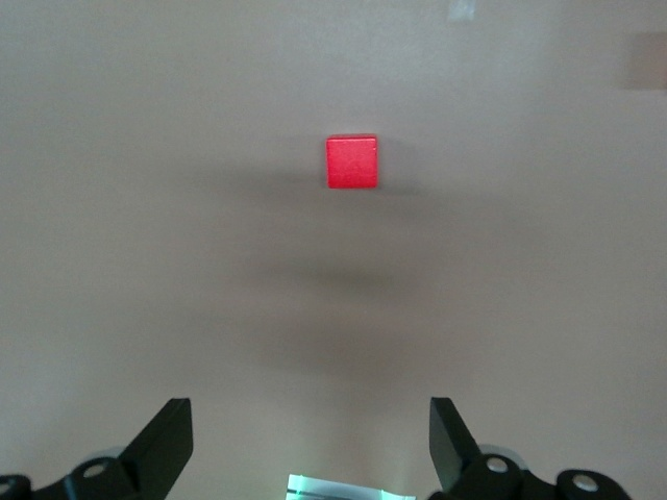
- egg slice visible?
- No.
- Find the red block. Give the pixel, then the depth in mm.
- (353, 160), 394mm
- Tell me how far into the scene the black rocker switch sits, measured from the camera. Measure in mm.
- This image doesn't seem to have a black rocker switch in it.
